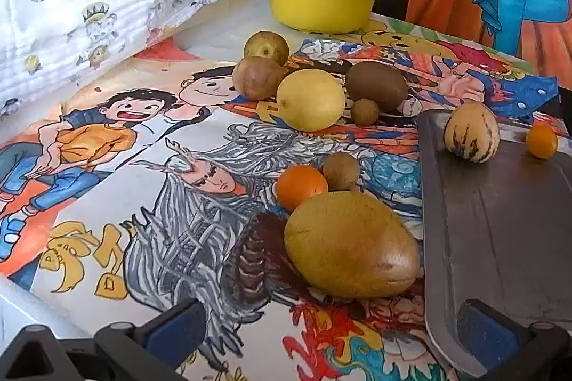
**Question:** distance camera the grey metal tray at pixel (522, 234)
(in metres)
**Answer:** That's 0.264 metres.

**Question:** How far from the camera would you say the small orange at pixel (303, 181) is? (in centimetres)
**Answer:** Somewhere near 24.3 centimetres.

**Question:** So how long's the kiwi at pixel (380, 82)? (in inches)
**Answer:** I make the kiwi at pixel (380, 82) about 2.5 inches.

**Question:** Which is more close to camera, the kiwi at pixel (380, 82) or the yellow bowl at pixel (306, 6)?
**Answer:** It's the kiwi.

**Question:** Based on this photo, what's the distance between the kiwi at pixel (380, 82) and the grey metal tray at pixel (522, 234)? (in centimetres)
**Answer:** Close to 19.9 centimetres.

